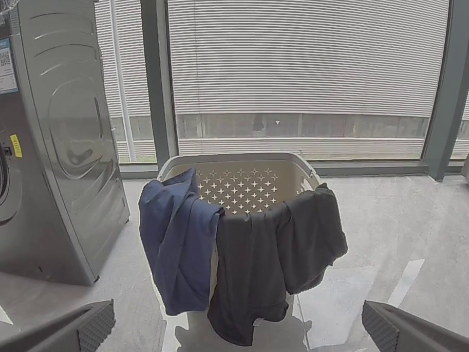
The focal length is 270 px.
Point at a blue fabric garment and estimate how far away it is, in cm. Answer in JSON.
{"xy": [177, 228], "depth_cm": 50.3}
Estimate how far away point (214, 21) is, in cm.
111.0
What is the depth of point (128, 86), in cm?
121.3
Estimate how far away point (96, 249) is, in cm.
77.2
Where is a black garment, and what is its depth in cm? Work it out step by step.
Pixel: (273, 253)
Edge pixels: (216, 287), (347, 245)
Apparent size = √((347 − 216)² + (287 − 245)²) = 138 px
Real size ≈ 30.4 cm
Distance = focal length × real size / apparent size = 270 × 30.4 / 138 = 59.5 cm
